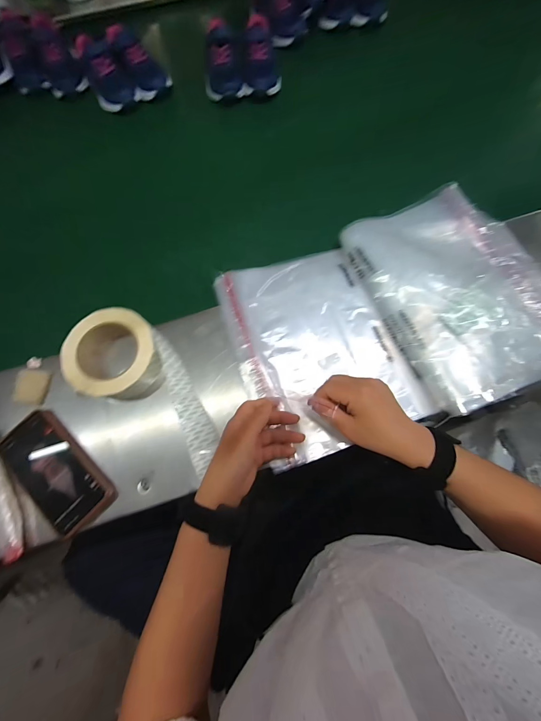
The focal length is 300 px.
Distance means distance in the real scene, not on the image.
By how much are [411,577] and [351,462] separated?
23.8 cm

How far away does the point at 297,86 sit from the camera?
710mm

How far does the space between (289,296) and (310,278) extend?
0.046 m

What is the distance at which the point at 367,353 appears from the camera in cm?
41.8

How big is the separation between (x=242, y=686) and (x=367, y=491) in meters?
0.275

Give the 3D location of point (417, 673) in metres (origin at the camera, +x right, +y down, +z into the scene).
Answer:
(0.089, 0.190, 0.181)

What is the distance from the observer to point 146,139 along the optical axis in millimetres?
726

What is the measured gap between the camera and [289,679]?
8.30 inches

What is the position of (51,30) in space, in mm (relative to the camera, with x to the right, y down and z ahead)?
(-428, -645, 582)

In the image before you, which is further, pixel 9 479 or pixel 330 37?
pixel 330 37

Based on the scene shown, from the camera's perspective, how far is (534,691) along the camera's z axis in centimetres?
15.4

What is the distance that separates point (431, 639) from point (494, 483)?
176mm

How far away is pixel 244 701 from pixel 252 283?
1.442 feet

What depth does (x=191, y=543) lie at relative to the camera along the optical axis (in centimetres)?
29.4

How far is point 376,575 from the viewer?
0.797ft

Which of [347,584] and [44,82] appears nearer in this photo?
[347,584]

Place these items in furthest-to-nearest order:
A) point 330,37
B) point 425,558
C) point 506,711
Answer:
point 330,37 → point 425,558 → point 506,711

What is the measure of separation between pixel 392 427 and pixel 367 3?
0.880 m

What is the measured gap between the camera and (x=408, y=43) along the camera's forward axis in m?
0.607

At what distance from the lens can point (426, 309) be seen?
0.402 m

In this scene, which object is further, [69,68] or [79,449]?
[69,68]

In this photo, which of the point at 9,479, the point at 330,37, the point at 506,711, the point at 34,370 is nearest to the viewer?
the point at 506,711

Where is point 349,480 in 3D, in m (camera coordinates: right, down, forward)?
(0.122, 0.185, 0.459)
